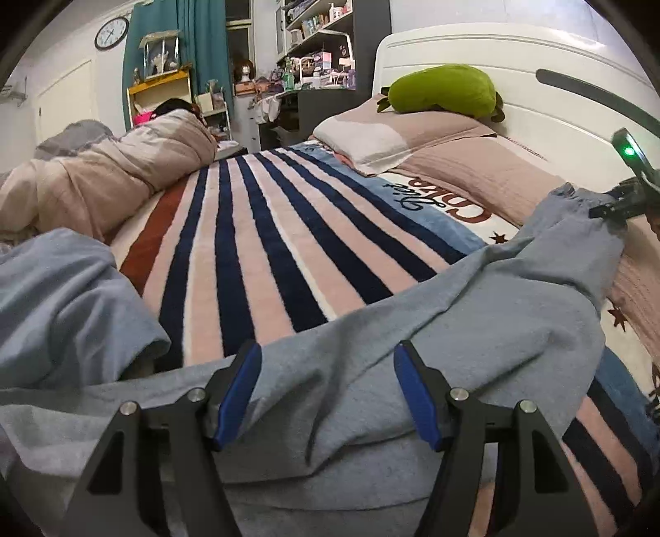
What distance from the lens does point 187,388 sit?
157 mm

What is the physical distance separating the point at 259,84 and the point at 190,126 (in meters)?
1.944

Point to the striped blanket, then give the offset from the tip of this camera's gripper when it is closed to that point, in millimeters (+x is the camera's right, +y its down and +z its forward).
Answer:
(256, 247), offset (-95, -76, 200)

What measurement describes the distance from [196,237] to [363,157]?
430mm

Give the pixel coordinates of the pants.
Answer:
(416, 337)

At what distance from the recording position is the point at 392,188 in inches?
19.18

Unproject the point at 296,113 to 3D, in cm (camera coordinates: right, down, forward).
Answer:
(-18.9, -100.4, 130.0)

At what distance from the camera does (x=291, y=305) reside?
9.50 inches

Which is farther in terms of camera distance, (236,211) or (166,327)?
(236,211)

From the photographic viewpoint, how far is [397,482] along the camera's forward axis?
0.107 meters

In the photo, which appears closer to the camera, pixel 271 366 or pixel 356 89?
pixel 271 366

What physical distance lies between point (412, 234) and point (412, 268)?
8.5 centimetres

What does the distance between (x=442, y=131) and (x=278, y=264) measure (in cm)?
57.8

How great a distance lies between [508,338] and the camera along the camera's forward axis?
0.162 m

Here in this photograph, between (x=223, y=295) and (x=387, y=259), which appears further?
(x=387, y=259)

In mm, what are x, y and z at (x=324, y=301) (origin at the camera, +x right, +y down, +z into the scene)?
(-3, 22, 243)

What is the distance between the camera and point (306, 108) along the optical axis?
103.7cm

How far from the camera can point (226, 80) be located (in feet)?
5.667

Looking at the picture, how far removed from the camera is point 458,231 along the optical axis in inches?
13.45
